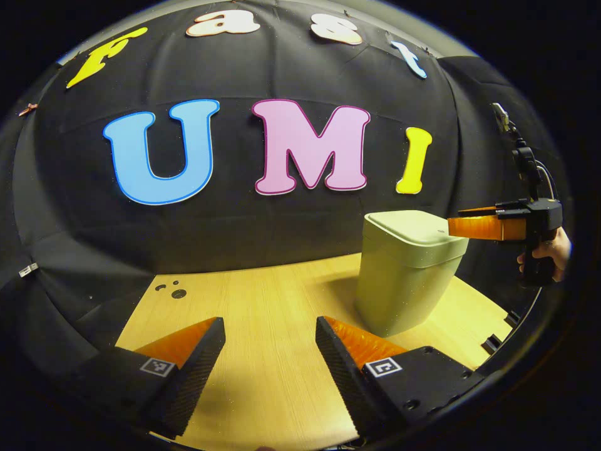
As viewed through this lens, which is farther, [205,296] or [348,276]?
[348,276]

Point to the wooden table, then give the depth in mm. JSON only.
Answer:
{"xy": [253, 300], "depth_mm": 529}

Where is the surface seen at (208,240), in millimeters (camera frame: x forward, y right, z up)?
(563, -281, -51)

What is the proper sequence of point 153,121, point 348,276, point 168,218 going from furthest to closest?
1. point 348,276
2. point 168,218
3. point 153,121

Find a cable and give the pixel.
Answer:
(551, 181)

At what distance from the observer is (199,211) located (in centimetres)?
51.0

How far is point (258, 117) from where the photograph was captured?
1.464 feet

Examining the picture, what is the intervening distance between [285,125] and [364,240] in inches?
15.34

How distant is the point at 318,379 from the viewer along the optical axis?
0.284 m

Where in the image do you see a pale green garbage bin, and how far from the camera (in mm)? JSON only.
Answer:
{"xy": [407, 272], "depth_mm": 313}

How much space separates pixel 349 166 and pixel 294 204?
21.9 centimetres

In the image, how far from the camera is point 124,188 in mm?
375

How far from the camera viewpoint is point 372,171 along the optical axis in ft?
2.033

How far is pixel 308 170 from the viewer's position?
555 millimetres

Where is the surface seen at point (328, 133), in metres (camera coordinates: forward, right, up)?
(0.524, 0.092, 0.301)

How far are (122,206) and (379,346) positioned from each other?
64.5 cm

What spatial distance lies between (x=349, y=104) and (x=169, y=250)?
2.540ft

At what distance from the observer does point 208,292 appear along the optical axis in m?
0.547

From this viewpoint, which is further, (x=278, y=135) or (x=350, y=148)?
(x=350, y=148)

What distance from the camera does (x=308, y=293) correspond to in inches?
22.48
